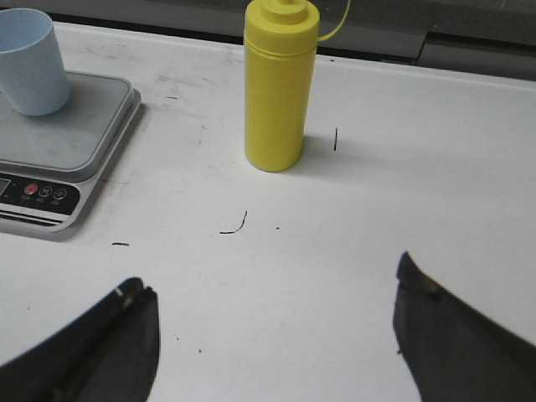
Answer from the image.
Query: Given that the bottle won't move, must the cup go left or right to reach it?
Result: right
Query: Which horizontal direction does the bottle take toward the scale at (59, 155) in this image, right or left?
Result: left
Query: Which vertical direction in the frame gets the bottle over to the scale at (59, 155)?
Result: down
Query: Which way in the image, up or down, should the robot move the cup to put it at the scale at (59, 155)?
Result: down
